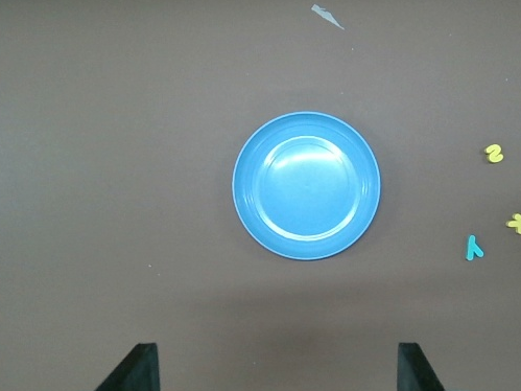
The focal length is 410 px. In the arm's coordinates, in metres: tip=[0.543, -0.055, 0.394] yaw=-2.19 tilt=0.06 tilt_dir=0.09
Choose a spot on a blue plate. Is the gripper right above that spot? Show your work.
Blue plate: pixel (307, 178)
Spot straight below the gripper: (309, 232)
Error right in the picture: about -0.002 m
Error up in the picture: about 0.075 m
Picture right, in the arm's axes = (cos(yaw), sin(yaw)) = (cos(-2.19), sin(-2.19)) = (-0.580, -0.814)
Picture up, in the arm's axes = (-sin(yaw), cos(yaw)) = (0.814, -0.580)
Move = error right * picture right + error up * picture up = -0.002 * (-0.580, -0.814) + 0.075 * (0.814, -0.580) = (0.062, -0.042) m
Goal = tip + move = (0.543, -0.055) + (0.062, -0.042) = (0.605, -0.097) m
Length of the move = sqrt(0.062^2 + (-0.042)^2) = 0.075 m
Lined up (within 0.02 m)? 0.075 >= 0.02, so no
